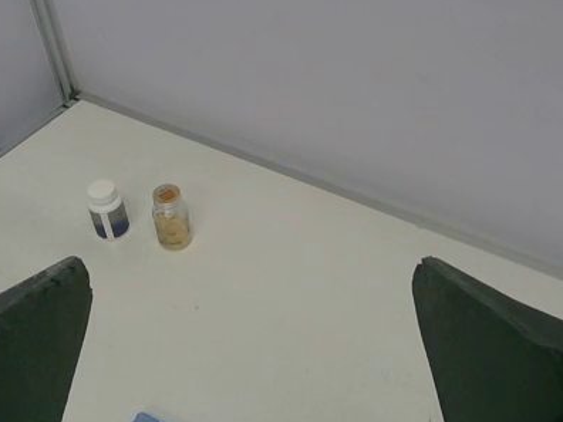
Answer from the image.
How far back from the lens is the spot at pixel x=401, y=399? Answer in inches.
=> 25.7 in
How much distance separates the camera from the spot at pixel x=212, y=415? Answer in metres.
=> 0.634 m
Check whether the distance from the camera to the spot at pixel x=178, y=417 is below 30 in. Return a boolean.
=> True
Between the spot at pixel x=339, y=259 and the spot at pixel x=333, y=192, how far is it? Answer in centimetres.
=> 13.7 cm
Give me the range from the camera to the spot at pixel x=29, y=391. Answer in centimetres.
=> 10.9 cm
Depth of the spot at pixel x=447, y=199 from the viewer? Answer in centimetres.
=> 81.9 cm
